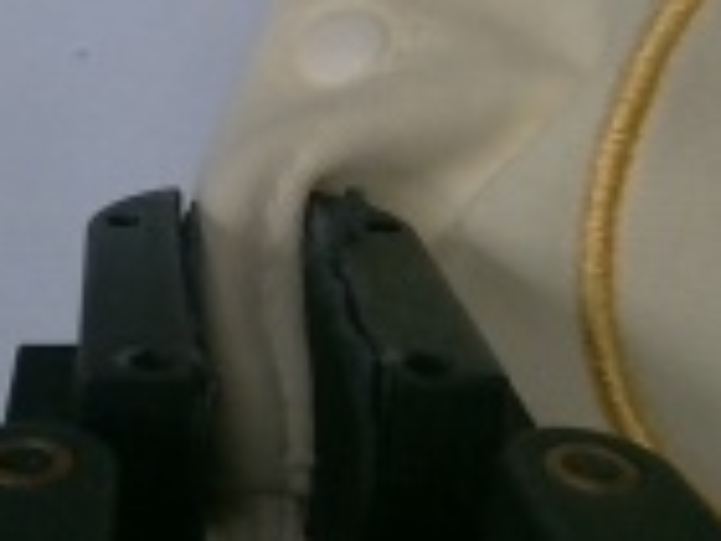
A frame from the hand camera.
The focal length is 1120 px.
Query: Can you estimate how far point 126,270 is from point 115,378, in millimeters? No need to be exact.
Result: About 18 millimetres.
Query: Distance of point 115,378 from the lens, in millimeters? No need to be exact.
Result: Estimated at 75 millimetres.
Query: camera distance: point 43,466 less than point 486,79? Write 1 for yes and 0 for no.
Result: 1
